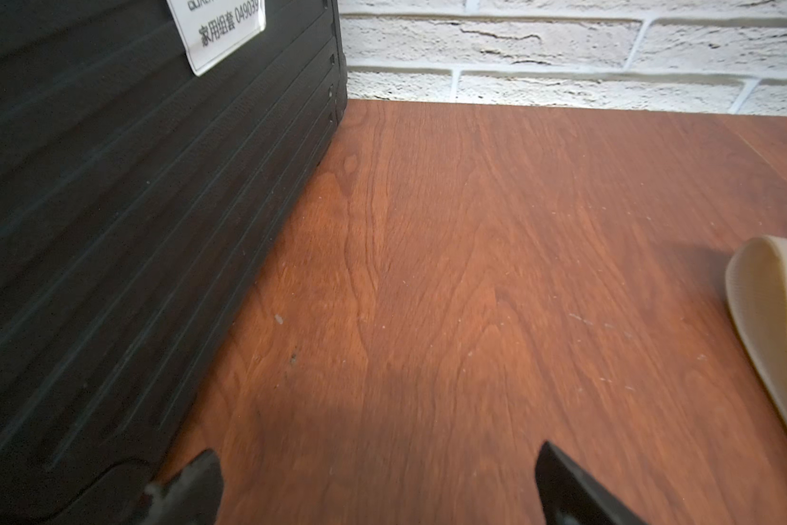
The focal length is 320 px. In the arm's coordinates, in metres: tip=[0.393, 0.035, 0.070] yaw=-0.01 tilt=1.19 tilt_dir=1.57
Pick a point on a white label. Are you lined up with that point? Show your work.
White label: pixel (218, 9)
Spot straight below the gripper: (385, 493)
Offset right in the image ≈ -0.063 m
Offset up in the image ≈ 0.138 m
Image right, in the arm's axes = (cos(yaw), sin(yaw)) = (cos(-0.01), sin(-0.01)) = (1.000, -0.010)
Image up, in the arm's axes = (-sin(yaw), cos(yaw)) = (0.010, 1.000)
Move = offset right × image right + offset up × image up = -0.063 × (1.000, -0.010) + 0.138 × (0.010, 1.000) = (-0.062, 0.139) m
New position = tip + move = (0.393, 0.035) + (-0.062, 0.139) = (0.331, 0.174) m
Length of the move = √((-0.062)² + 0.139²) = 0.152 m
Lined up (within 0.02 m)? 0.152 ≥ 0.02, so no
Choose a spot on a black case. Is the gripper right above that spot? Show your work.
Black case: pixel (119, 174)
Spot straight below the gripper: (385, 493)
Offset right in the image ≈ -0.080 m
Offset up in the image ≈ 0.064 m
Image right, in the arm's axes = (cos(yaw), sin(yaw)) = (cos(-0.01), sin(-0.01)) = (1.000, -0.010)
Image up, in the arm's axes = (-sin(yaw), cos(yaw)) = (0.010, 1.000)
Move = offset right × image right + offset up × image up = -0.080 × (1.000, -0.010) + 0.064 × (0.010, 1.000) = (-0.079, 0.065) m
New position = tip + move = (0.393, 0.035) + (-0.079, 0.065) = (0.314, 0.100) m
Length of the move = √((-0.079)² + 0.065²) = 0.102 m
Lined up (within 0.02 m)? 0.102 ≥ 0.02, so no
